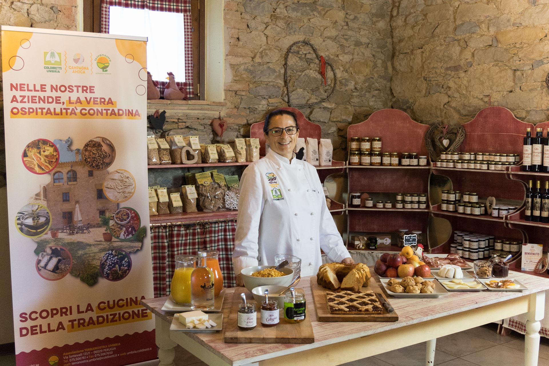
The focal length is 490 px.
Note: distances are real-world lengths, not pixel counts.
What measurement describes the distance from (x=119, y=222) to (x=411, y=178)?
10.4ft

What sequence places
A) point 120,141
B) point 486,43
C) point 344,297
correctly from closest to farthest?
point 344,297 → point 120,141 → point 486,43

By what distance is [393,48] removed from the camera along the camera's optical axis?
18.5 ft

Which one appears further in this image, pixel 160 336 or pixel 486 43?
pixel 486 43

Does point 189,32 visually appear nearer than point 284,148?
No

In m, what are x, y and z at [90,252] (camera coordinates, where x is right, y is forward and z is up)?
(-1.23, 3.28, -0.46)

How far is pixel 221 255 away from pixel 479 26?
128 inches

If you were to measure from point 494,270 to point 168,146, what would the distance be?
2.77 metres

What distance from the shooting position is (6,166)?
9.80 ft

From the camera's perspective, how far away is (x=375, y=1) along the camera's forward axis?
5.49 metres

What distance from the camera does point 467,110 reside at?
484 centimetres

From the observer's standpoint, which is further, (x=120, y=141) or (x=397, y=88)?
(x=397, y=88)

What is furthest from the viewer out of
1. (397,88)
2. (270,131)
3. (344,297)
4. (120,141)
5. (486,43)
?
(397,88)

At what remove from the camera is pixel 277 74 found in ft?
16.4

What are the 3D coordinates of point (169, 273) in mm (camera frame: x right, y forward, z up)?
(-843, 3932, -724)

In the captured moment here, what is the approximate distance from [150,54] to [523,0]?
3.42m

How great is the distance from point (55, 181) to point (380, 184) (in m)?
3.34

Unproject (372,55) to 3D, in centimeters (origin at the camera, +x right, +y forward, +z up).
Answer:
(111, 554, 143)

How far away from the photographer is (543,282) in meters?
2.45

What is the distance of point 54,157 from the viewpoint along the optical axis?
10.3ft

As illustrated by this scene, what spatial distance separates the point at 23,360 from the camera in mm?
3104

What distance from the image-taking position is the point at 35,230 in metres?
3.09

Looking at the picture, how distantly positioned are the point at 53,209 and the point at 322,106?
303cm
